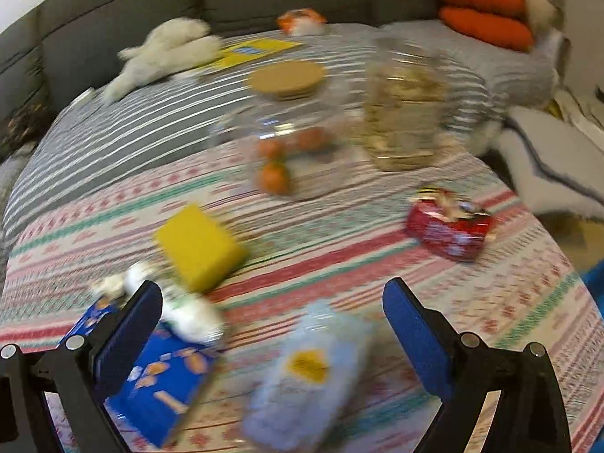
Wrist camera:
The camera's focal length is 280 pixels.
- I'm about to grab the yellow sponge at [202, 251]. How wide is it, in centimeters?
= 5.8
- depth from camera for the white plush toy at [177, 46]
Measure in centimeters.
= 51.6
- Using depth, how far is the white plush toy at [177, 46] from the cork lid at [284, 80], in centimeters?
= 41.5
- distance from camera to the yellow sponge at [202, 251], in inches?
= 9.5
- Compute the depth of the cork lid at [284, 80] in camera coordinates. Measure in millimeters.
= 253
